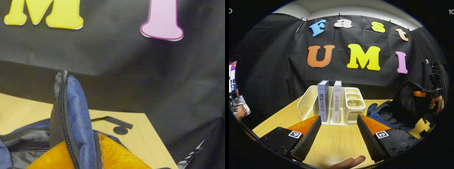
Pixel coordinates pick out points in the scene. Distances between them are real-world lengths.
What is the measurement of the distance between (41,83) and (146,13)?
49.1 cm

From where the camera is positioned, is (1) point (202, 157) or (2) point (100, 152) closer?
(2) point (100, 152)

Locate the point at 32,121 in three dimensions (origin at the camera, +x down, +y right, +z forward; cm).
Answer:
(14.6, -26.5, 46.8)

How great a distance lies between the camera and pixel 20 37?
509 millimetres

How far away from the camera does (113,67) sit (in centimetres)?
55.0

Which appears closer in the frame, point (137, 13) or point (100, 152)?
point (100, 152)

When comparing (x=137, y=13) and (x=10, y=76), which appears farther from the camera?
(x=10, y=76)

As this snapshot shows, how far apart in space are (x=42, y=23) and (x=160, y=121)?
66.7 cm

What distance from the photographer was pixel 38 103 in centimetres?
59.1

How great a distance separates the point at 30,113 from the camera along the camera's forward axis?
50.8 centimetres

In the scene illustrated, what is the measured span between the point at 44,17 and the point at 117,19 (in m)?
0.271

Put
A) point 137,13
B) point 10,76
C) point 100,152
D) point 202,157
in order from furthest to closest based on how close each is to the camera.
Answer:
point 202,157 → point 10,76 → point 137,13 → point 100,152

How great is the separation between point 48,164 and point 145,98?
0.566 meters

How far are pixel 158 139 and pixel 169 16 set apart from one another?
0.479 meters

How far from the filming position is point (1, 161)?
0.801ft

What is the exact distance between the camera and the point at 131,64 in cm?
55.1

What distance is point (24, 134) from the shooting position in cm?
32.4

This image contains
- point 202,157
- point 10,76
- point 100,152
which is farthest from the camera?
point 202,157

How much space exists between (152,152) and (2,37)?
74.0 cm

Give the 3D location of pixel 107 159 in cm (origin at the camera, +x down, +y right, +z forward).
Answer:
(5.9, -0.2, 9.8)

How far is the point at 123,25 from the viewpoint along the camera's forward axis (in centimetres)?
50.2

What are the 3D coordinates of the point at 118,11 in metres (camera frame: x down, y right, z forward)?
(-0.282, 0.030, 0.489)

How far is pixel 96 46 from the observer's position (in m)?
0.526
